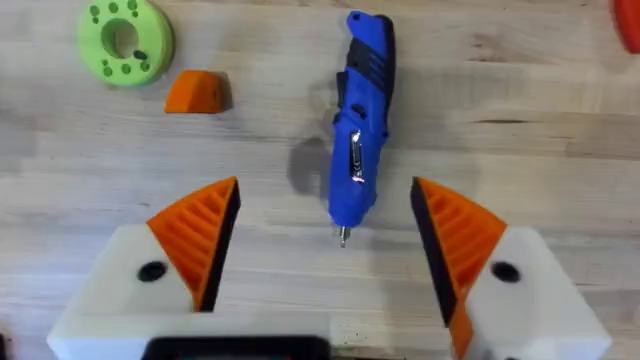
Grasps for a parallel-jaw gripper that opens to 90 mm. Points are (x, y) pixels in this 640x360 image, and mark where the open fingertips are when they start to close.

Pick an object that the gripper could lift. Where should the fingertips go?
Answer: [[185, 47], [196, 139]]

